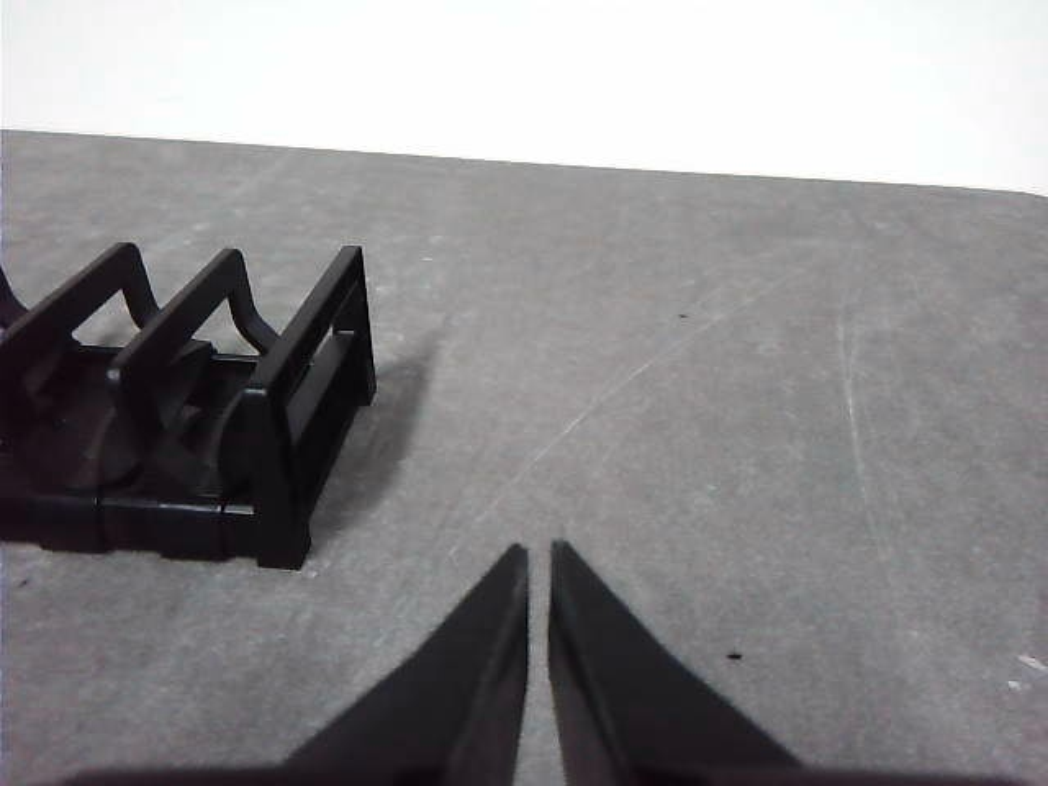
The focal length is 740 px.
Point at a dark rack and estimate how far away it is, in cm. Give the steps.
Location: (161, 442)
Edges: (184, 557), (188, 285)
Span in the image = √((188 - 184)² + (557 - 285)²) = 272 px
True span ≈ 10.1 cm
Distance = focal length × true span / span in the image = 740 × 10.1 / 272 = 27.5 cm
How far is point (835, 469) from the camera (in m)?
0.339
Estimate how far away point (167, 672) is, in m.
0.238
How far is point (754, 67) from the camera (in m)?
0.644
